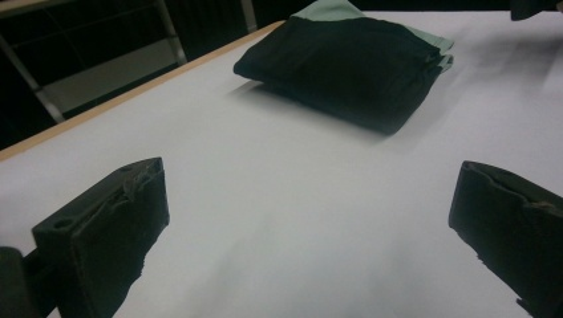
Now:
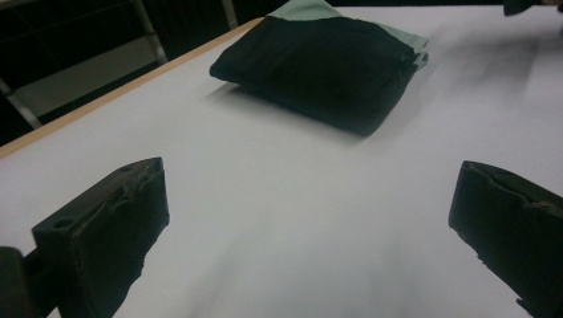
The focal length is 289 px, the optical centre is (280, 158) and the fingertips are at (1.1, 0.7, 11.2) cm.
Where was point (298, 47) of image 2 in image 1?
[322, 45]
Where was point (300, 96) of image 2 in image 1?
[323, 94]
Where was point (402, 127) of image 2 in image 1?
[426, 127]
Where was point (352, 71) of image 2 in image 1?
[376, 70]
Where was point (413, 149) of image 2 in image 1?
[436, 148]
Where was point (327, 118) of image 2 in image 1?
[349, 116]
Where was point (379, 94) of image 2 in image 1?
[403, 93]
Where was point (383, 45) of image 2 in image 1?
[407, 45]
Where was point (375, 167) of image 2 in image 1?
[397, 165]
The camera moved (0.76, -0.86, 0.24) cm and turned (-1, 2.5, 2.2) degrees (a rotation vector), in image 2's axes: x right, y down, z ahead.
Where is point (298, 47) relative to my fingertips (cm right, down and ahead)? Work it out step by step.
Same point in image 1: (322, 45)
Lens distortion: small
Corrected for the turn = (322, 45) rotated by (1, -2.5, -2.2) degrees = (305, 38)
Parallax in y = 38 - 47 = -9 px, too small to triangulate
Estimated depth: about 28.2 cm
Right of the camera: about 1.8 cm
Down from the camera: about -11.0 cm
From the fingertips = (right, down, depth) - fingertips = (1.8, -11.0, 28.2) - (1.1, 0.7, 11.2) = (0.7, -11.7, 17.0) cm
If I closed now, would that point be between the fingertips? no
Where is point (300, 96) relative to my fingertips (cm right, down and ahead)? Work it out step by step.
Same point in image 1: (323, 94)
Lens distortion: small
Corrected for the turn = (323, 94) rotated by (1, -2.5, -2.2) degrees = (308, 88)
Parallax in x = 308 - 300 = 8 px, too small to triangulate
Estimated depth: about 27.7 cm
Right of the camera = (x - centre x) * depth / focal length = (300 - 280) * 27.7 / 289 = 1.9 cm
Down from the camera = (y - centre y) * depth / focal length = (96 - 158) * 27.7 / 289 = -5.9 cm
From the fingertips = (right, down, depth) - fingertips = (1.9, -5.9, 27.7) - (1.1, 0.7, 11.2) = (0.8, -6.6, 16.5) cm
If I closed now, would that point be between the fingertips? no
